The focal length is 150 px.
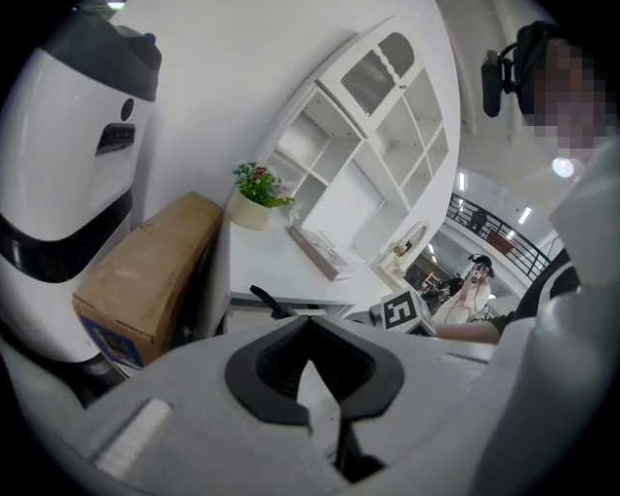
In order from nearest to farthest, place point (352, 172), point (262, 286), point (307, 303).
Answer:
point (262, 286)
point (307, 303)
point (352, 172)

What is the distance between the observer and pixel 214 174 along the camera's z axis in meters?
0.56

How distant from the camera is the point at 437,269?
12.952ft

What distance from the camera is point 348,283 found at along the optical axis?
1.799 ft

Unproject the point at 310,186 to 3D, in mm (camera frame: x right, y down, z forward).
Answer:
(5, -299, 686)

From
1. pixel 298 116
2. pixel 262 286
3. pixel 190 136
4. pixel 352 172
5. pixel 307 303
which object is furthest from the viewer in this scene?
pixel 352 172

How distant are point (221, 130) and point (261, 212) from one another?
0.46 meters

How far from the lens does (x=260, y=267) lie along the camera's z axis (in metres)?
0.31

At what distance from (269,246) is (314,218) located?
605 millimetres

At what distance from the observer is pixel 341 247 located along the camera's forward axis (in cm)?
101.9

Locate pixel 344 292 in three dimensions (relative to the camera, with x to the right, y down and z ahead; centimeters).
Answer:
(11.2, 14.6, 46.4)

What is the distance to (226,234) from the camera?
14.86 inches

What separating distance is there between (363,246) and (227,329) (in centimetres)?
115.0

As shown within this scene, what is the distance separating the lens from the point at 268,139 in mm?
426

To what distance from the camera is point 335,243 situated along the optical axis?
3.353ft

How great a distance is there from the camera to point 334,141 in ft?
2.12

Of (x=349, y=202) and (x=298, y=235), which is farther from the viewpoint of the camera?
(x=349, y=202)

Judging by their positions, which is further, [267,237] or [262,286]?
[267,237]

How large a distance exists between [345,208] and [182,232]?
3.153 feet

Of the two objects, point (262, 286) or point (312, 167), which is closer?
point (262, 286)

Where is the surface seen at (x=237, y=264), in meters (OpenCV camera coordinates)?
(-0.144, 0.032, 0.275)

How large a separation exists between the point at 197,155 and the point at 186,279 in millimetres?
543

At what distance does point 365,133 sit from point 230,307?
755mm
